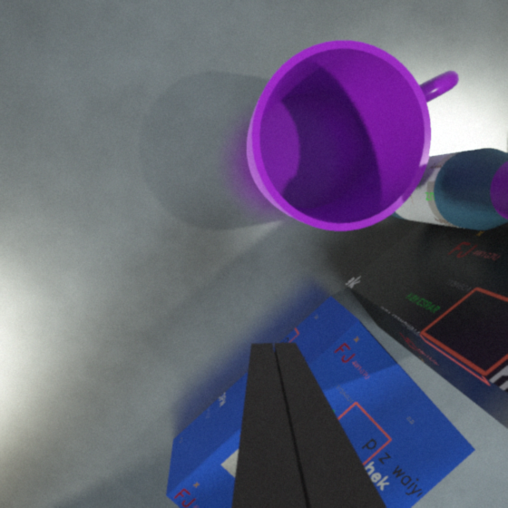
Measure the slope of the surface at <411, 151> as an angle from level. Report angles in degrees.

~89 deg.

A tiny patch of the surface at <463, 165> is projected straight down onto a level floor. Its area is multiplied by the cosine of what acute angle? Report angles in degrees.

~71 deg.

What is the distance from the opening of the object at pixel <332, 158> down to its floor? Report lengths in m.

~0.08 meters.

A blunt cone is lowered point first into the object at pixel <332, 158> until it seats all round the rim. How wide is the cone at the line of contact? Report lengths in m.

~0.09 meters.

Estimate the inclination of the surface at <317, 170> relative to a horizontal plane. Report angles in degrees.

~0 deg.

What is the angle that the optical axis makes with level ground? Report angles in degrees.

~79 deg.

